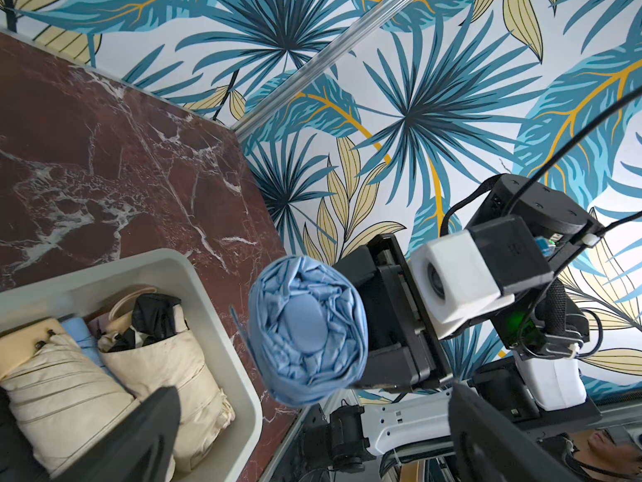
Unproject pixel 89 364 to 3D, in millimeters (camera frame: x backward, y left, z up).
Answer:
(-228, 195, -97)

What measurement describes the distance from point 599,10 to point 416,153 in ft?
1.392

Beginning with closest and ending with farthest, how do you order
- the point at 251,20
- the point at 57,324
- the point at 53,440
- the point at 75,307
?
the point at 53,440
the point at 57,324
the point at 75,307
the point at 251,20

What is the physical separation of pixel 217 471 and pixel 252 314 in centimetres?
25.1

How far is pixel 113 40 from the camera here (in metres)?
0.483

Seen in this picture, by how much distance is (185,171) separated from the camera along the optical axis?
0.587 meters

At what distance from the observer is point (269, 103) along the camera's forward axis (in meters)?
0.845

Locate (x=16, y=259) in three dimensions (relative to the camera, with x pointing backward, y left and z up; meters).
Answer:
(-0.289, 0.329, -0.018)

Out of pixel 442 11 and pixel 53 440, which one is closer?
pixel 53 440

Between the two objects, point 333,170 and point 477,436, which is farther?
point 333,170

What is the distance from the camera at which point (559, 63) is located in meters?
0.619

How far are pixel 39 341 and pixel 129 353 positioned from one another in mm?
64

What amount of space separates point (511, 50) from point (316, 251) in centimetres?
66.1

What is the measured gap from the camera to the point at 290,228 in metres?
0.879

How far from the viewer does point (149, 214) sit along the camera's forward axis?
0.463m

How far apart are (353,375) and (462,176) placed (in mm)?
709

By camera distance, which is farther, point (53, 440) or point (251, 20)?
point (251, 20)

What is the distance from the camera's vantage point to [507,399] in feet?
1.375

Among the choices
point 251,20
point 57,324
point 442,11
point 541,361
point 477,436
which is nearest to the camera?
point 477,436

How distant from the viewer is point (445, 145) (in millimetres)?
709

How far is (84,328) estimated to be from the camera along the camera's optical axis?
0.263m

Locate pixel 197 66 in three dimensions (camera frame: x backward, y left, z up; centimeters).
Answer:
(-62.0, 28.2, 37.1)
